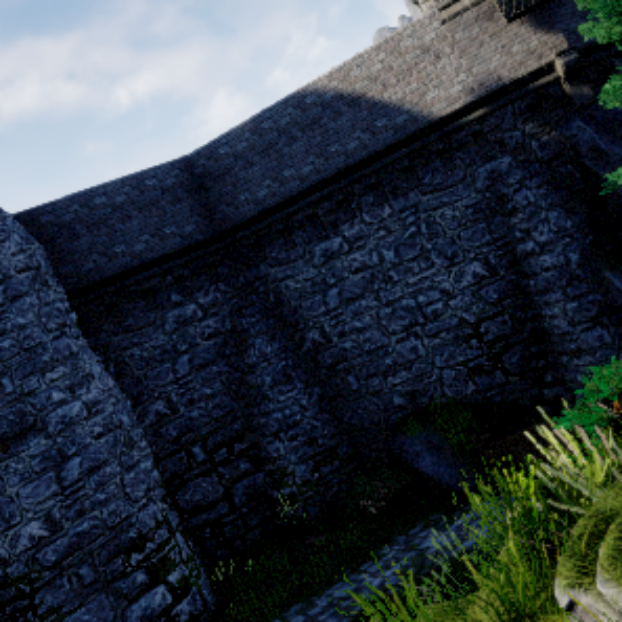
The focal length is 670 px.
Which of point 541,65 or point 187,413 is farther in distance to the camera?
point 187,413

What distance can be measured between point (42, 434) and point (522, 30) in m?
14.2

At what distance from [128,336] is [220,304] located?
2747mm

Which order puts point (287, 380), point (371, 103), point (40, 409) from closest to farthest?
point (40, 409), point (371, 103), point (287, 380)

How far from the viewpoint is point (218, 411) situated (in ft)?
63.8

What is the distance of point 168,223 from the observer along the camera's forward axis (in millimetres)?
19002

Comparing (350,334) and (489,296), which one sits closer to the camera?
(489,296)

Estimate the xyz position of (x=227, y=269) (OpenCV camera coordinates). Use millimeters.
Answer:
(-2512, -1372, 19922)

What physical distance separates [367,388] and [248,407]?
342 cm

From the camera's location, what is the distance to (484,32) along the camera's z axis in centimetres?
1566

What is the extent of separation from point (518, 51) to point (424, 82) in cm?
234

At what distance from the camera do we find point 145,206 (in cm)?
1883

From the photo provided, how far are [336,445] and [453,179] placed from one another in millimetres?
7709

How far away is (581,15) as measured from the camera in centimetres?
1536

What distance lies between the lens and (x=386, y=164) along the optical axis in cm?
1730

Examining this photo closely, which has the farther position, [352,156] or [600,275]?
[352,156]

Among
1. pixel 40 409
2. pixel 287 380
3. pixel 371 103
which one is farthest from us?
pixel 287 380

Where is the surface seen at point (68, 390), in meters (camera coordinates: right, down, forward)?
(-5.37, 1.63, 15.07)

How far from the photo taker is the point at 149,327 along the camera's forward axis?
19044 mm

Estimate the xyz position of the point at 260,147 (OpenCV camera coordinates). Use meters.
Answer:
(-1.43, -4.71, 18.45)

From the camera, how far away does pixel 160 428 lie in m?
18.9

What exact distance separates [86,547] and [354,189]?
10570mm

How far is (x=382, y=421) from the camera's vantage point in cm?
1928
